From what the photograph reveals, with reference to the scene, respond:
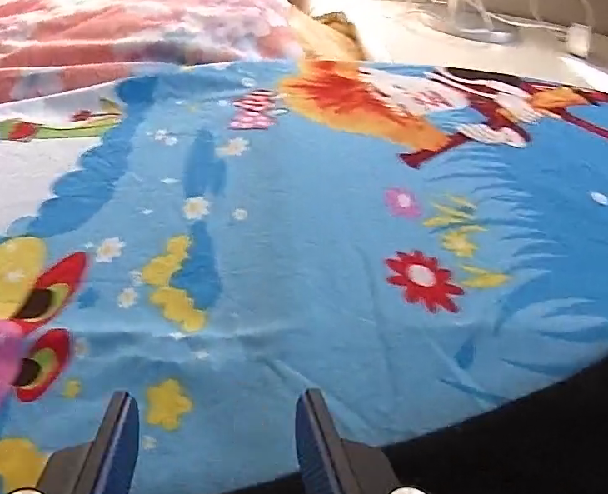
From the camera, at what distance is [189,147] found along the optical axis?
0.332 meters

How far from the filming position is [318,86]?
0.383 meters

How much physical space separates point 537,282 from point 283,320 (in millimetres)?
124

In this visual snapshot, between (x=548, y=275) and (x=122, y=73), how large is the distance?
1.209 ft

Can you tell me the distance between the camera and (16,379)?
0.627ft

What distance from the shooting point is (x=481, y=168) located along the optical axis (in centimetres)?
30.5

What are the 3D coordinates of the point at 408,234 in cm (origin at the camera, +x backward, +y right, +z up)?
(-25.3, 5.2, 0.7)

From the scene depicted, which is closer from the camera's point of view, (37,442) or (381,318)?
(37,442)

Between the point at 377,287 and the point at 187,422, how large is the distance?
100 mm

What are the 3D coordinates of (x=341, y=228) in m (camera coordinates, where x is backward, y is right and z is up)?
(-0.258, 0.019, 0.009)

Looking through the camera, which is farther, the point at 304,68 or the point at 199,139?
the point at 304,68

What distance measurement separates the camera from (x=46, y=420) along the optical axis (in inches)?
6.99

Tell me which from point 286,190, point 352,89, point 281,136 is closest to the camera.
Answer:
point 286,190

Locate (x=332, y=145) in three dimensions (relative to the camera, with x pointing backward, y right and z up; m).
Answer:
(-0.316, 0.019, 0.063)

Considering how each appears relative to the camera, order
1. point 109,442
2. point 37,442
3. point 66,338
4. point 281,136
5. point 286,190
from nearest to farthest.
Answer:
point 109,442 → point 37,442 → point 66,338 → point 286,190 → point 281,136

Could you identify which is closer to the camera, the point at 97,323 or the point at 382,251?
the point at 97,323

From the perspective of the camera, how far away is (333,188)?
0.282 m

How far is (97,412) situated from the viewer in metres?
0.182

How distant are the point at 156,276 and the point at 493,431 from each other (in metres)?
0.167

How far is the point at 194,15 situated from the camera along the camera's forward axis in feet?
1.547

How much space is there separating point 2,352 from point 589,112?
1.507 feet

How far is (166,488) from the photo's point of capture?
15.9cm

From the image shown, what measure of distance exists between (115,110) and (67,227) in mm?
151
